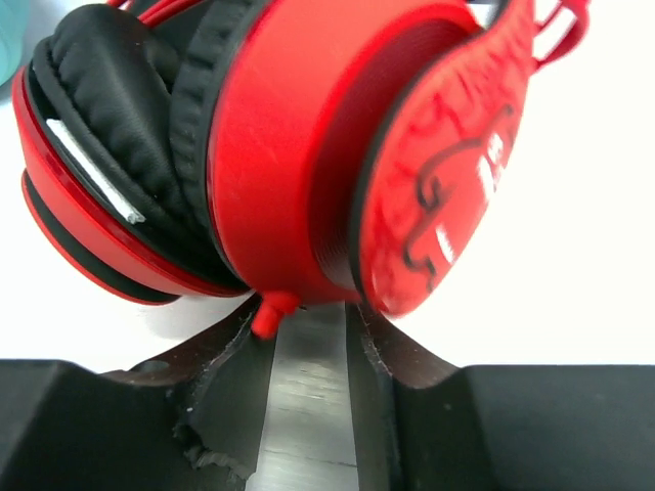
the depth at the red ear cup at column 307, row 153? Tell me briefly. Looks like 73 mm.
